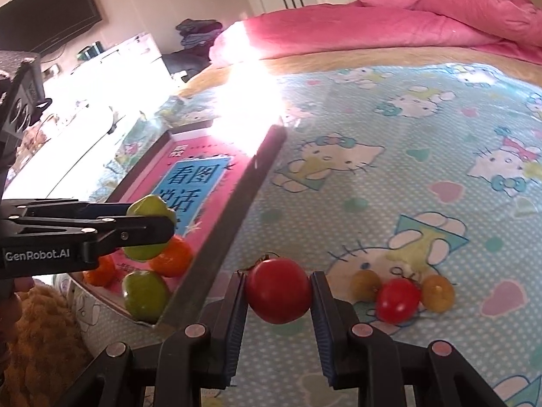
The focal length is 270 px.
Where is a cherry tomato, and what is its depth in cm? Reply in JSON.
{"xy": [173, 263], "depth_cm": 21.5}
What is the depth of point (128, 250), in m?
0.164
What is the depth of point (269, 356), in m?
0.168
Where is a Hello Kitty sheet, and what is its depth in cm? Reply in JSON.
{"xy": [476, 176], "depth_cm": 21.2}
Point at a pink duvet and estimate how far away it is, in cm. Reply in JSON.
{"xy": [402, 0], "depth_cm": 57.5}
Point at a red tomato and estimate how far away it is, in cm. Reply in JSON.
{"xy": [279, 288], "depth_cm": 10.2}
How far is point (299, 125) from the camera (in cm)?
36.9
